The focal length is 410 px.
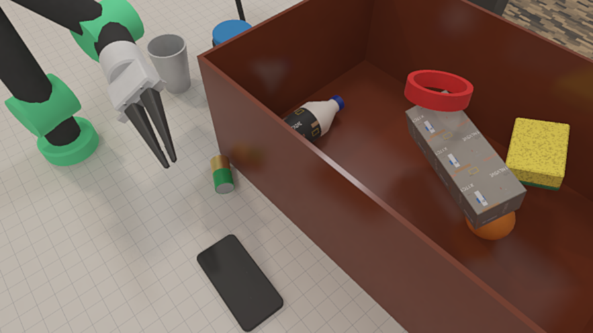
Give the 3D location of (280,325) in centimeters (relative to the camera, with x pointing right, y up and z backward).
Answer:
(-2.3, -22.1, -56.9)

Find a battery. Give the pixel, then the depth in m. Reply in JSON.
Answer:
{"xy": [222, 174], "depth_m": 0.683}

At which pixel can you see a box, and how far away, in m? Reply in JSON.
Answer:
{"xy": [466, 164], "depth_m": 0.569}

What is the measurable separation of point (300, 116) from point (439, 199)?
0.274 metres

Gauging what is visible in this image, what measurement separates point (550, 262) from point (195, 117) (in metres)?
0.660

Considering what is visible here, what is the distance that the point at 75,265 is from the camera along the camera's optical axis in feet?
2.041

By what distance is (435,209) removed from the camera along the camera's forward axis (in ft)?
2.224

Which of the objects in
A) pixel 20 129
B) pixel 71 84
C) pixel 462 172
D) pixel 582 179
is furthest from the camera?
pixel 71 84

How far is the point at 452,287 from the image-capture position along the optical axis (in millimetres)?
413

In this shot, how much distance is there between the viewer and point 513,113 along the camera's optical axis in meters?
0.705

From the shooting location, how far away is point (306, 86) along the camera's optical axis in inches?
31.76

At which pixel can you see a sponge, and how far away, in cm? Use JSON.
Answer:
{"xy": [538, 152], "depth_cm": 57.6}

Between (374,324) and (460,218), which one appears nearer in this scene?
(374,324)

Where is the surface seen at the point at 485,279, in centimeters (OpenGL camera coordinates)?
(27.9, -16.8, -60.5)

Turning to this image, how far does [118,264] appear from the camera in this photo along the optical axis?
62.3 centimetres

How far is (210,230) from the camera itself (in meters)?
0.658

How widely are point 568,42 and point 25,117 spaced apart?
2393mm

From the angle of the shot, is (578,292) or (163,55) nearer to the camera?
(578,292)

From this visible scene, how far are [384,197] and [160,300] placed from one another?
386 millimetres

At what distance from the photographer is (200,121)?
2.629 ft
